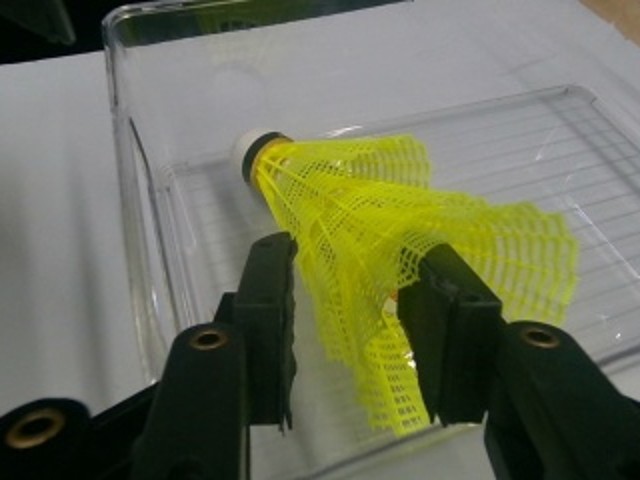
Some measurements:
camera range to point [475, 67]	27.4 cm
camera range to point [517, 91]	26.3 cm
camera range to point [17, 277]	17.0 cm
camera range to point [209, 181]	20.3 cm
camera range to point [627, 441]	5.1 cm
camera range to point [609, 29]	31.4 cm
